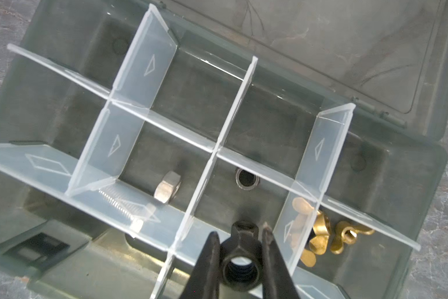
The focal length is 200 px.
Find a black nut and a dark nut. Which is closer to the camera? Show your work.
Black nut: pixel (238, 283), depth ≈ 8.9 cm
Dark nut: pixel (246, 180), depth ≈ 17.4 cm
Compare the depths: 8.9 < 17.4
Closer: black nut
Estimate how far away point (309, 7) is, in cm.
18.6
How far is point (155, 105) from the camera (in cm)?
17.8
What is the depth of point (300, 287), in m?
0.15
